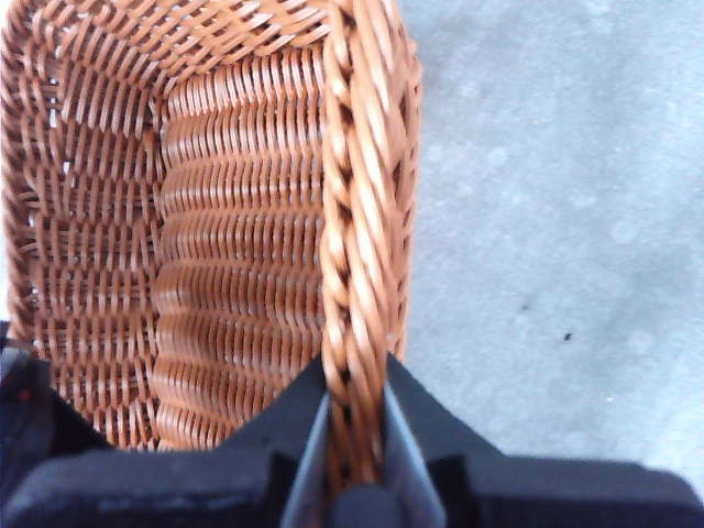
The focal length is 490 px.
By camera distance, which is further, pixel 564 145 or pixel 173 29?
pixel 564 145

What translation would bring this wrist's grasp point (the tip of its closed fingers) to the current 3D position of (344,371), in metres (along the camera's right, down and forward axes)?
(-0.003, -0.004, -0.032)

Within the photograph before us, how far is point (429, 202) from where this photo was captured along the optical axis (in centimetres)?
28.4

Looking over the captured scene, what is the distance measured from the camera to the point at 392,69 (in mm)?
105

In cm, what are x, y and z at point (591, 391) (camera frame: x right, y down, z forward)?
(11.6, 6.5, 25.2)

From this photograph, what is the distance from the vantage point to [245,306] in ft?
0.656

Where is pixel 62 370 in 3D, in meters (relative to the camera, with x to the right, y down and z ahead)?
(-0.129, 0.047, 0.215)

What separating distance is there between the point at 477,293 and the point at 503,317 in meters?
0.018

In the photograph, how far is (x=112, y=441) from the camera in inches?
8.73

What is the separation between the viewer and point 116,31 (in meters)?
0.210

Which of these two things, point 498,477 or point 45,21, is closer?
point 498,477

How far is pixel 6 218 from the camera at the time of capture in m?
0.198

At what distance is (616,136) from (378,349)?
217 millimetres

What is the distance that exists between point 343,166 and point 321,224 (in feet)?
0.259

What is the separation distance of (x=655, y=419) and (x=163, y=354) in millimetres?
237

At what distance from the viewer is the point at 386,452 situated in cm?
10.5

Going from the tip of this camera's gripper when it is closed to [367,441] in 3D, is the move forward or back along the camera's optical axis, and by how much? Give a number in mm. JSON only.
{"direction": "back", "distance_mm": 34}

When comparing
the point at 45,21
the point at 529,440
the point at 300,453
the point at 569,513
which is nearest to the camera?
the point at 569,513

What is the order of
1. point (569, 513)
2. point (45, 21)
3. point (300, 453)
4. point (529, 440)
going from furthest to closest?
point (529, 440), point (45, 21), point (300, 453), point (569, 513)

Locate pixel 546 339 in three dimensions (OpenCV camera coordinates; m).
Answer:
(0.097, 0.040, 0.260)

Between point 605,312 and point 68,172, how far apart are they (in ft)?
0.861

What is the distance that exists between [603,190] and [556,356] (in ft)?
0.292

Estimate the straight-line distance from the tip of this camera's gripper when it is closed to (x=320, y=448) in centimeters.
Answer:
3.8

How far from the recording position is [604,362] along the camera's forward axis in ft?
0.823

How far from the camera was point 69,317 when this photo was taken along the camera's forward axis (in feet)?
0.715

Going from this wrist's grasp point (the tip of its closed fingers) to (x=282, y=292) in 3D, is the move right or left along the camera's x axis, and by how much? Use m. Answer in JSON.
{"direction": "left", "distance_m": 0.030}

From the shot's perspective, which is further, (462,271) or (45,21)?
(462,271)
